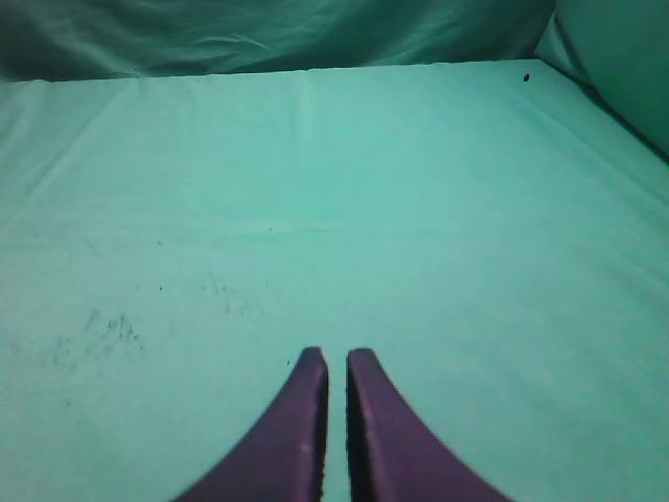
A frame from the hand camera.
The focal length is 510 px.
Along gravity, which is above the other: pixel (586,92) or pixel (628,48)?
Pixel (628,48)
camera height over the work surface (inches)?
Approximately 9.3 inches
